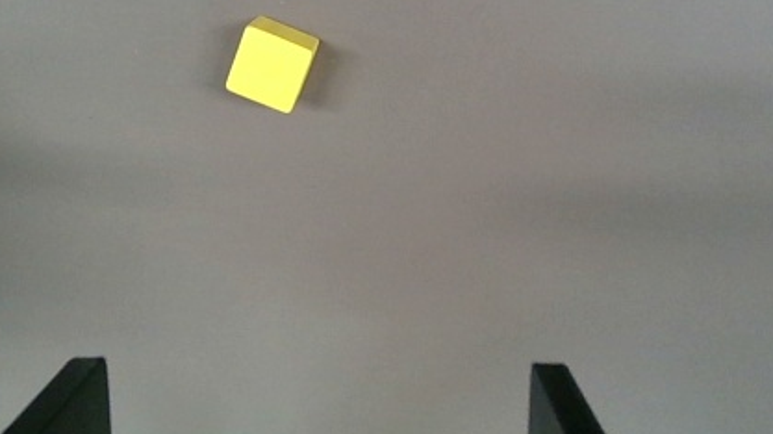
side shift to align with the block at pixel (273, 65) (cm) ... left 5.6
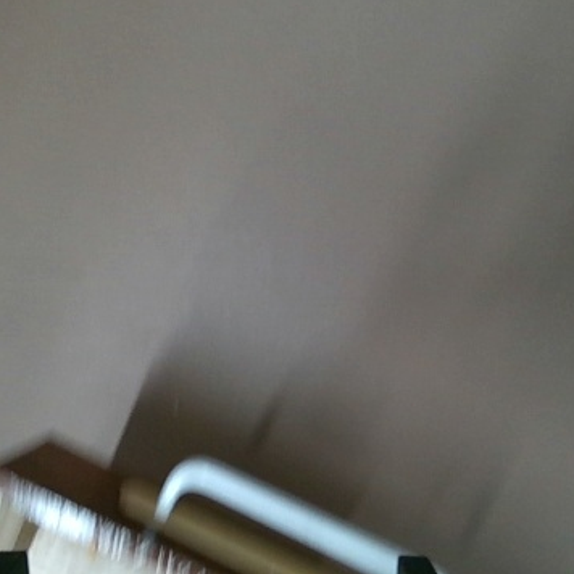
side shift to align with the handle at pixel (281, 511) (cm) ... right 2.3
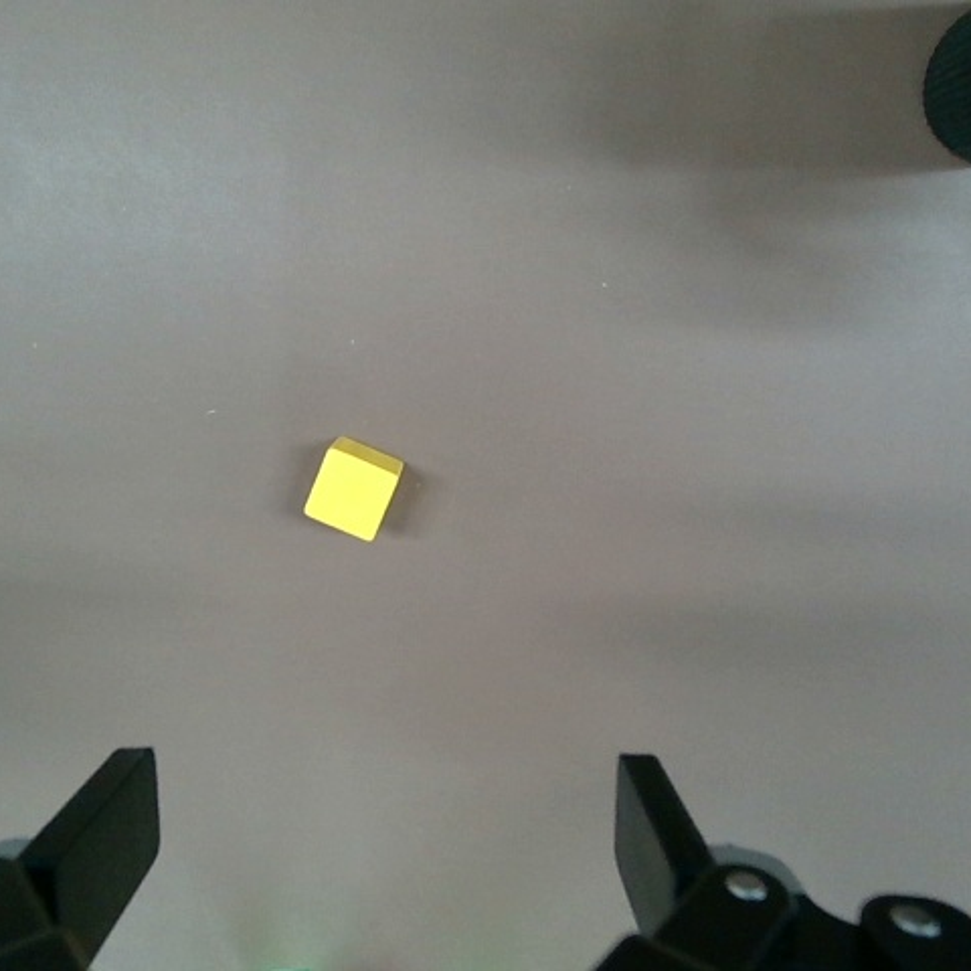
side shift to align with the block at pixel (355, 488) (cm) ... left 4.5
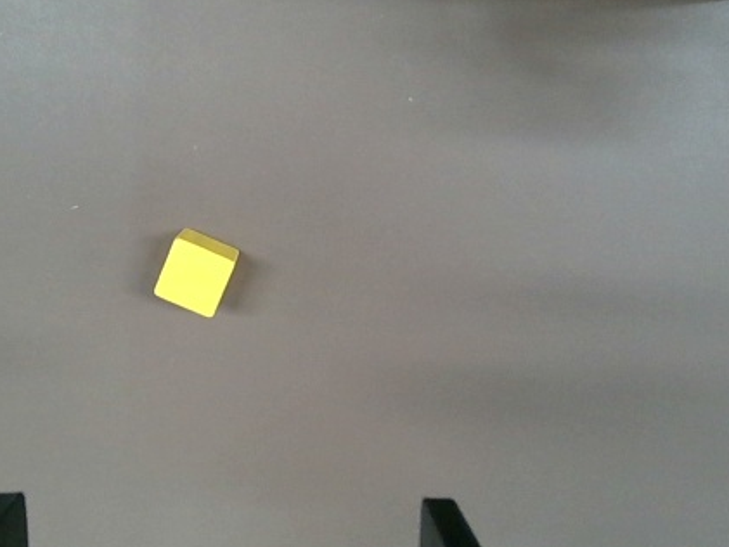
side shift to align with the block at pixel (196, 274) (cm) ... left 4.6
